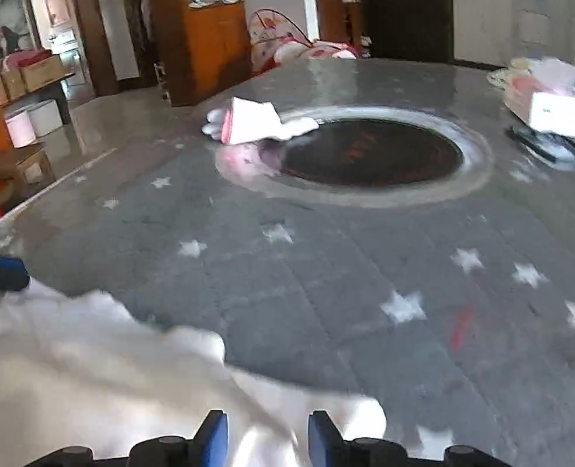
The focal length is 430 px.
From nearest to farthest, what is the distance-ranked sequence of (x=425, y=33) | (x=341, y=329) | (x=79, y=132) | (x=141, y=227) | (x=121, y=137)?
(x=341, y=329) → (x=141, y=227) → (x=121, y=137) → (x=79, y=132) → (x=425, y=33)

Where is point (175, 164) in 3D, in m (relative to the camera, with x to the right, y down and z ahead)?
(-0.129, -0.083, 0.492)

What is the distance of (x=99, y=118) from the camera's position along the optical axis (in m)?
3.66

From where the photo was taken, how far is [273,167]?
452mm

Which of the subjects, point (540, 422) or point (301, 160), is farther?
point (301, 160)

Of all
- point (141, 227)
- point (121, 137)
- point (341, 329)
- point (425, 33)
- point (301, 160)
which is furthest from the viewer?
point (425, 33)

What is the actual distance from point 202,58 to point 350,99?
9.857ft

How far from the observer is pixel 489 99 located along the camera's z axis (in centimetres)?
65.8

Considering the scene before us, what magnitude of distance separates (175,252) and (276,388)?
0.588 feet

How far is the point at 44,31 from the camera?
12.645 feet

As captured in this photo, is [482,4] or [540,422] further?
[482,4]

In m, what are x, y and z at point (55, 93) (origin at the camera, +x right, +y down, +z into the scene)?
(-2.139, -1.421, 3.555)

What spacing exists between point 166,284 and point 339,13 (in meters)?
3.97

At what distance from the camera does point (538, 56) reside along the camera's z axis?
3344mm

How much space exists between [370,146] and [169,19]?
10.570 ft

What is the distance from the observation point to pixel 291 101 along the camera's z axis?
2.224 ft

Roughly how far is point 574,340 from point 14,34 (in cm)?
507.4

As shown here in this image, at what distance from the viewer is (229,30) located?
11.426ft

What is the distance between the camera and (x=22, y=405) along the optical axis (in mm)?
165

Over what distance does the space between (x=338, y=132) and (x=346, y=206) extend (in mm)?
196

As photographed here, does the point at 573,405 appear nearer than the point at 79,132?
Yes

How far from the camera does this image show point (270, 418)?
161 mm

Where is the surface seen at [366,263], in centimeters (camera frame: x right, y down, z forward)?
(5.4, 2.0, 29.4)
